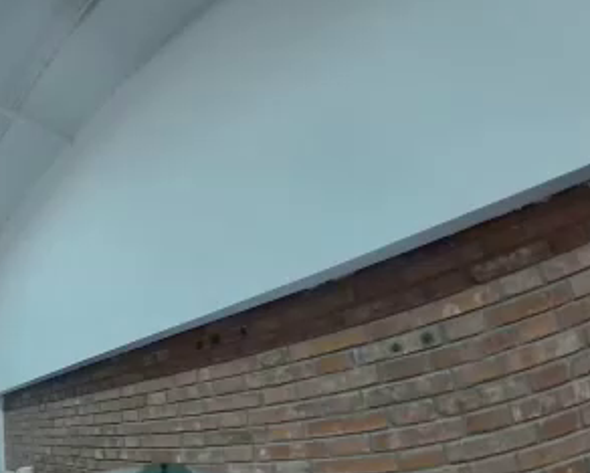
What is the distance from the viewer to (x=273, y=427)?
0.86m

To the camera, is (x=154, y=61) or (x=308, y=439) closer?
(x=308, y=439)

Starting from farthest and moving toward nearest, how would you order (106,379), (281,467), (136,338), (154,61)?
(154,61) → (106,379) → (136,338) → (281,467)

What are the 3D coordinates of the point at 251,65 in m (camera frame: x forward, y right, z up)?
(1.316, -0.139, 0.735)

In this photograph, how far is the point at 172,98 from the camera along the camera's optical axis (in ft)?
4.92

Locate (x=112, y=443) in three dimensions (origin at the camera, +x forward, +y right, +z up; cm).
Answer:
(101.5, -78.1, -95.2)

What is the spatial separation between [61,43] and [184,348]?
2025mm

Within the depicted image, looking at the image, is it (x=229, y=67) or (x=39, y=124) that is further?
(x=39, y=124)

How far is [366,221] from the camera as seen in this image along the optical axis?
87.5 cm

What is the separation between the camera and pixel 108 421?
1075 mm

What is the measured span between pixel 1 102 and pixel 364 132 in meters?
2.37

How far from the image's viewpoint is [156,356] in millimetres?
1119

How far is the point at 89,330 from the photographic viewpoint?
1148mm

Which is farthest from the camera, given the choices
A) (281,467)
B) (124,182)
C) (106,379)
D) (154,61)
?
(154,61)

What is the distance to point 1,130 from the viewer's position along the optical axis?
65.58 inches

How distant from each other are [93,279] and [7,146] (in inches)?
65.46

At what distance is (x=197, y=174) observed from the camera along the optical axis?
47.35 inches

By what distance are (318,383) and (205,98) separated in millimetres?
1263

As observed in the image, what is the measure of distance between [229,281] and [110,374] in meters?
0.87

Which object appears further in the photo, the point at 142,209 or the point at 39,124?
the point at 39,124

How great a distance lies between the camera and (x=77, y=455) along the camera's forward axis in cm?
105.3

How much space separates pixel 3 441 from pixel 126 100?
9.698 ft

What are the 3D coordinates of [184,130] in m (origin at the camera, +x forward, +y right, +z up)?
(1.346, -0.460, 0.498)
